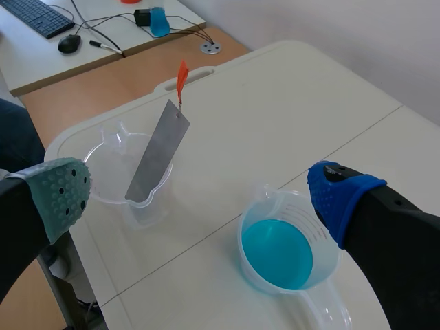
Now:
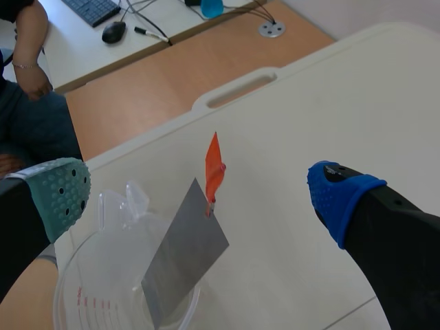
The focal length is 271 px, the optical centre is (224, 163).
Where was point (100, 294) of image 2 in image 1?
[92, 211]
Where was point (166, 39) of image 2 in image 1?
[120, 51]
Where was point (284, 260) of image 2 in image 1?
[223, 177]
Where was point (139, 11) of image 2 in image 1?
[94, 27]
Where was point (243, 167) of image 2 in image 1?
[193, 126]
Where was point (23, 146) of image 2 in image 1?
out of view
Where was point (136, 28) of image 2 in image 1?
[91, 41]
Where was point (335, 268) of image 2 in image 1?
[255, 179]
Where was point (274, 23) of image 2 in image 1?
[213, 43]
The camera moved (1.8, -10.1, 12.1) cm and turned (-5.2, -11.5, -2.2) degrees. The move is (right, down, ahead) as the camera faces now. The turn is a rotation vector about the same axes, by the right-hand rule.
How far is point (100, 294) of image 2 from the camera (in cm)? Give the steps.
Same point in image 1: (92, 211)
Lens distortion: small
Without the rotation = (92, 211) rotated by (5.2, 11.5, 2.2) degrees = (154, 180)
Disparity in y = 180 - 294 = -114 px
Pixels from centre = 180 - 163 = 17 px
Depth = (focal length * move down - pixels from centre * move ahead) / disparity = (271 * (-10.1) - 17 * 12.1) / (-114) = (-2737.1 - 205.7) / (-114) = -2942.8 / (-114) = 25.8 cm
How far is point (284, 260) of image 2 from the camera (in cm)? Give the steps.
Same point in image 1: (223, 177)
Lens distortion: small
Without the rotation = (223, 177) rotated by (5.2, 11.5, 2.2) degrees = (278, 153)
Disparity in y = 153 - 260 = -107 px
Pixels from centre = 153 - 163 = -10 px
Depth = (focal length * move down - pixels from centre * move ahead) / disparity = (271 * (-10.1) - (-10) * 12.1) / (-107) = (-2737.1 - (-121)) / (-107) = -2616.1 / (-107) = 24.4 cm
